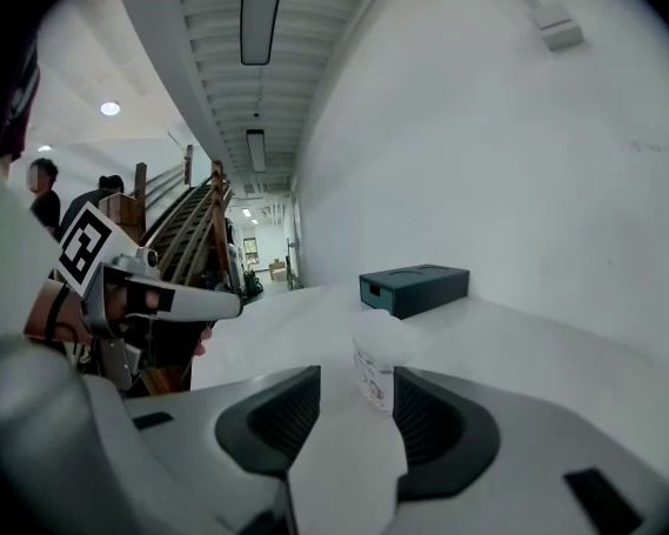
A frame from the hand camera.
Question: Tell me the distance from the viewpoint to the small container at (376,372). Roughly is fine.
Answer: 13 cm

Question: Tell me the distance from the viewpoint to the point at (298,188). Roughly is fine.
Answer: 264 cm

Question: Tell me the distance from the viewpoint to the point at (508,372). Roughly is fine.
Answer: 13 cm

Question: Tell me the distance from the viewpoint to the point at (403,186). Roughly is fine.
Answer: 56 cm

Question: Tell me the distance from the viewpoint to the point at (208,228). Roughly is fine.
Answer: 205 cm

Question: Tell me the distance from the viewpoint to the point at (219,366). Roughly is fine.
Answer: 22 cm

